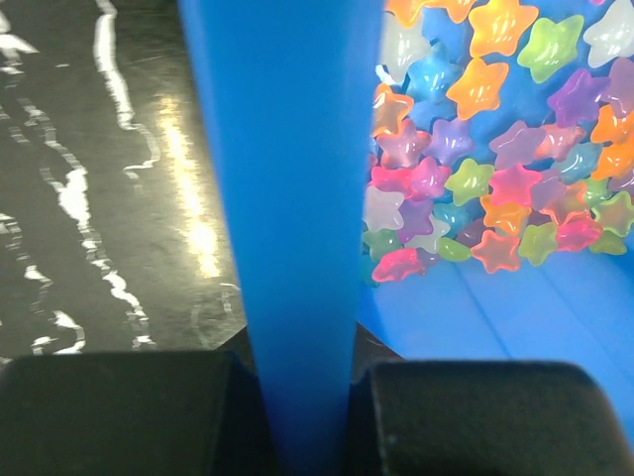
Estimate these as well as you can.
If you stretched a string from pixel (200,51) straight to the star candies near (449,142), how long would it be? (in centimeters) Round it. around 14 cm
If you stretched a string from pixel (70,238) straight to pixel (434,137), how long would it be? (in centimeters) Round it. around 19 cm
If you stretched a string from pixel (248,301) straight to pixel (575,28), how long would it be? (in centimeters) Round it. around 16 cm
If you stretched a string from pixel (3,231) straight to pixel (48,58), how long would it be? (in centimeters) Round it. around 9 cm
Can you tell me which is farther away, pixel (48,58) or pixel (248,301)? pixel (48,58)
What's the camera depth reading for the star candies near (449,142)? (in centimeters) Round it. around 15 cm
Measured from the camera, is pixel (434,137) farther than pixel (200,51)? yes
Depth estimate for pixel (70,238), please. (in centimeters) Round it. around 21 cm
